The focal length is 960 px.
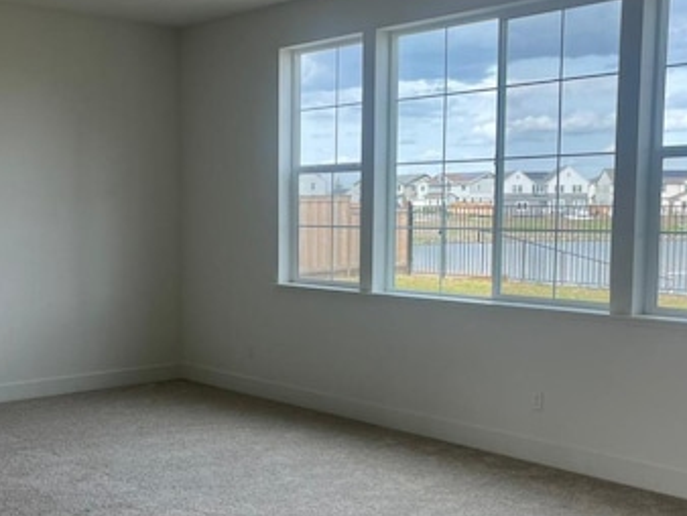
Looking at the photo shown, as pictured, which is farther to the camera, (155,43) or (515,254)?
(155,43)

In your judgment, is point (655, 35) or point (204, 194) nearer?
point (655, 35)

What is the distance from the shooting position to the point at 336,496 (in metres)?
4.53

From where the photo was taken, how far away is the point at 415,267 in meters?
6.02

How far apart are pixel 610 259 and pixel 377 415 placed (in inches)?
72.9

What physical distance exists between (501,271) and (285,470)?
5.47 ft

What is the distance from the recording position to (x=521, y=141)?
5.41m

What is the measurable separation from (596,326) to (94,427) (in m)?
2.99

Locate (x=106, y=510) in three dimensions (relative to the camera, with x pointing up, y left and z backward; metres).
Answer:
(-1.14, 1.07, -4.20)

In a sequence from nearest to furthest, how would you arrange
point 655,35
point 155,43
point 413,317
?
point 655,35 < point 413,317 < point 155,43

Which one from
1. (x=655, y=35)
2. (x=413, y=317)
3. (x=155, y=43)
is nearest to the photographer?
(x=655, y=35)

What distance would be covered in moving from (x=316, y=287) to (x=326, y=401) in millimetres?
768

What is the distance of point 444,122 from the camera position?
581cm

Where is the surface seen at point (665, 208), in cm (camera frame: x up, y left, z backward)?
(24, -154, -485)

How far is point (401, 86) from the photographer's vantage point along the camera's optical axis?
6.07 metres

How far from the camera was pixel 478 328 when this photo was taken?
5.52m

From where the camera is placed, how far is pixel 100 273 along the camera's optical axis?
23.0 feet

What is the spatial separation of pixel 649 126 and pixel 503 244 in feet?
3.39

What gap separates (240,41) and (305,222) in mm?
1411

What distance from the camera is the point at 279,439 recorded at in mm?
5585

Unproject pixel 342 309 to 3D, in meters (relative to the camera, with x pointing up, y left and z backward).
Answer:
(-0.34, 0.01, -6.28)

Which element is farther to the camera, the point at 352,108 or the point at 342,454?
the point at 352,108

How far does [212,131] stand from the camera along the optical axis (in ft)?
23.6
